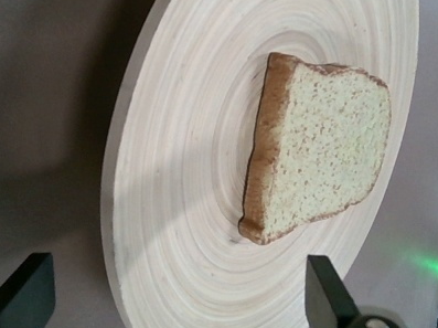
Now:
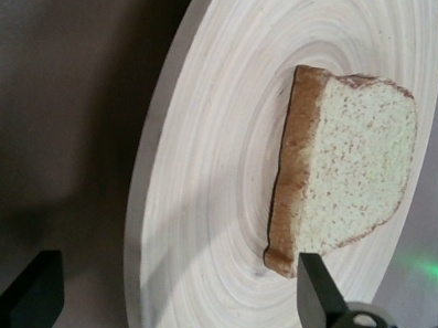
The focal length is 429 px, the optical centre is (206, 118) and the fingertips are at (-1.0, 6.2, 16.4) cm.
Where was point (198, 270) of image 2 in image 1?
[172, 229]
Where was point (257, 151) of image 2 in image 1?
[232, 129]
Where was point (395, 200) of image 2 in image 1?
[369, 182]
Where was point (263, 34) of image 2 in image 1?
[234, 23]
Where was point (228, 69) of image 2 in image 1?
[199, 51]
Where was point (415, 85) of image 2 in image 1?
[391, 76]
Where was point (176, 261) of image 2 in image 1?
[150, 217]
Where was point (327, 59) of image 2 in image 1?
[301, 48]
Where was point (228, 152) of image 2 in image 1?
[202, 127]
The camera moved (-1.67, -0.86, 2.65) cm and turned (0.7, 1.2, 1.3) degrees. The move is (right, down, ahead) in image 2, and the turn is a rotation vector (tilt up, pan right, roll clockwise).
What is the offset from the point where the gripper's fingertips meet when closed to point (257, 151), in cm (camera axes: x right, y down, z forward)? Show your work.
In image 1: (232, 129)
Lens distortion: small
Corrected for the turn = (232, 129) rotated by (-0.7, -1.2, -1.3) degrees = (223, 134)
Shift in x = 223 − 257 = -34 px
Pixels from centre = 223 − 206 = 17 px
Depth = (focal length × move right − pixels from centre × move ahead) / shift = (429 × (-1.67) − 17 × 2.65) / (-34) = (-716.43 − 45.05) / (-34) = -761.48 / (-34) = 22.4 cm
Right of the camera = (x − centre x) × depth / focal length = (257 − 206) × 22.4 / 429 = 2.7 cm
Down from the camera = (y − centre y) × depth / focal length = (151 − 118) × 22.4 / 429 = 1.7 cm
Offset = (right, down, depth) − fingertips = (2.7, 1.7, 22.4) − (-1.0, 6.2, 16.4) = (3.7, -4.5, 6.0) cm
Would the fingertips close on that exact spot? no
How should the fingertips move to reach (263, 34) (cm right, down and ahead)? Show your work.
In image 1: (234, 23)
Lens distortion: small
Corrected for the turn = (234, 23) rotated by (-0.7, -1.2, -1.3) degrees = (223, 28)
Shift in x = 223 − 263 = -40 px
Pixels from centre = 223 − 206 = 17 px
Depth = (focal length × move right − pixels from centre × move ahead) / shift = (429 × (-1.67) − 17 × 2.65) / (-40) = (-716.43 − 45.05) / (-40) = -761.48 / (-40) = 19.0 cm
Right of the camera = (x − centre x) × depth / focal length = (263 − 206) × 19.0 / 429 = 2.5 cm
Down from the camera = (y − centre y) × depth / focal length = (34 − 118) × 19.0 / 429 = -3.7 cm
Offset = (right, down, depth) − fingertips = (2.5, -3.7, 19.0) − (-1.0, 6.2, 16.4) = (3.5, -9.9, 2.6) cm
Would the fingertips close on that exact spot? no
